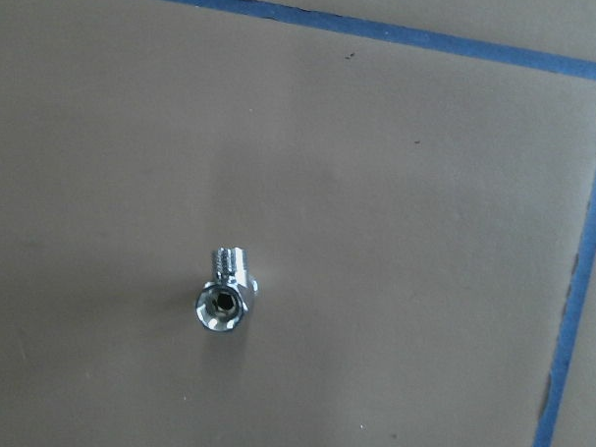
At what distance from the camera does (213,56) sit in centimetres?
27.7

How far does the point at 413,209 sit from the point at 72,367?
235 millimetres

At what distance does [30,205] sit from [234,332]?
15.1 centimetres

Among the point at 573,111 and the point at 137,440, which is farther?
the point at 137,440

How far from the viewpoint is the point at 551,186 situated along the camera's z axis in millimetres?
266

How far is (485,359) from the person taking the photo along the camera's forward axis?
270 mm

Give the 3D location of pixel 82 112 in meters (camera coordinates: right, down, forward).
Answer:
(-0.134, -0.069, 0.283)

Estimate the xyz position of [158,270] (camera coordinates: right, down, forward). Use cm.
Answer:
(-8.7, 2.9, 28.2)

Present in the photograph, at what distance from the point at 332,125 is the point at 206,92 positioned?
79mm

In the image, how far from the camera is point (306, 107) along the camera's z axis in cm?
27.4

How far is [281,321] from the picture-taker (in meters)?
0.28

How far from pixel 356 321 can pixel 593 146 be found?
0.17m

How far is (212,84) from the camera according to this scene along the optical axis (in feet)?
0.91

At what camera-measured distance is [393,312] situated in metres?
0.27

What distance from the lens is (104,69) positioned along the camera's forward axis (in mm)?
281

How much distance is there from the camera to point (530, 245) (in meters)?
0.27

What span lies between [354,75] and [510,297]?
0.16 m

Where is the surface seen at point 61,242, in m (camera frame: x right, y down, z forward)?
(-0.149, 0.012, 0.285)

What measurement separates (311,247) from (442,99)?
0.12 m
